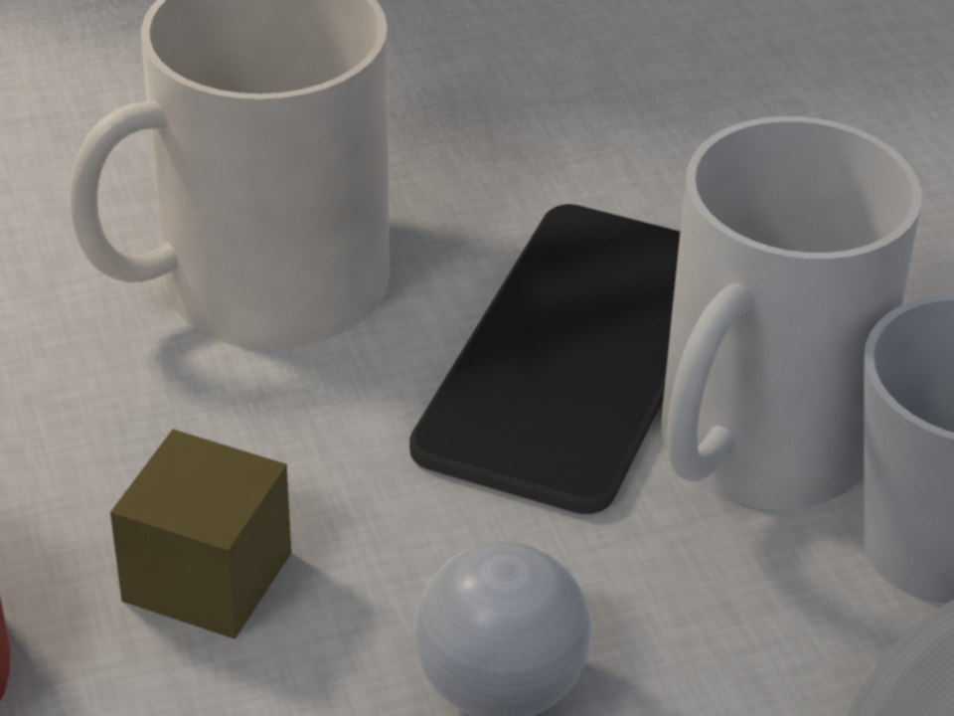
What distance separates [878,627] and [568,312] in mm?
177

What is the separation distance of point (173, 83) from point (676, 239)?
0.706 feet

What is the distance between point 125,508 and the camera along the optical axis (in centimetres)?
71.0

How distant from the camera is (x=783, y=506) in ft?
2.54

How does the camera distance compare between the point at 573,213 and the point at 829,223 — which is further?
the point at 573,213

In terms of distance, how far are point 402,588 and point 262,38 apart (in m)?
0.23

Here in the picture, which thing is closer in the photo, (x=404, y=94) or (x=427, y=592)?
(x=427, y=592)

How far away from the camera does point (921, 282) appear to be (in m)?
0.87

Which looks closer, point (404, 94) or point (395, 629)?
point (395, 629)

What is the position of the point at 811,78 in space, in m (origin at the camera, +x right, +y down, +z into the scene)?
(0.145, -0.121, 0.970)

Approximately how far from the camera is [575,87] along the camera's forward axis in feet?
3.16

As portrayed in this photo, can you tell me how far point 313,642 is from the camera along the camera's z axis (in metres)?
0.72

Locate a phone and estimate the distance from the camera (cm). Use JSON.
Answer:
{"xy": [560, 365], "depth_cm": 81.5}

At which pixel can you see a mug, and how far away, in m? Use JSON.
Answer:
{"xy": [782, 306], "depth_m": 0.714}

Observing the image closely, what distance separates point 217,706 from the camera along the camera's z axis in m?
0.70

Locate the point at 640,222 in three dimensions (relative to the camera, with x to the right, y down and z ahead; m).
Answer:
(0.064, -0.053, 0.879)

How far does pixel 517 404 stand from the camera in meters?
0.80

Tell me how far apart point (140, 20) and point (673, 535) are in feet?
1.25

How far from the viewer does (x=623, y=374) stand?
812mm
